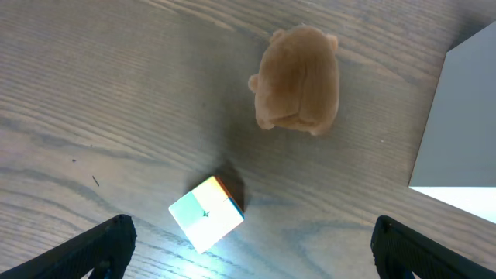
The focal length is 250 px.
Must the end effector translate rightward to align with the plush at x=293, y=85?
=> Yes
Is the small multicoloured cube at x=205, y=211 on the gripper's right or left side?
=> Left
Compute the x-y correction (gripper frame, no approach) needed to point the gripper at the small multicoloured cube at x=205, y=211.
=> 3.9 centimetres left, 8.3 centimetres down
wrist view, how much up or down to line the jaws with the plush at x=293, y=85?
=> 1.7 centimetres up
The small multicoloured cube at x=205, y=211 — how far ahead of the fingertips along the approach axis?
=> 10.1 centimetres
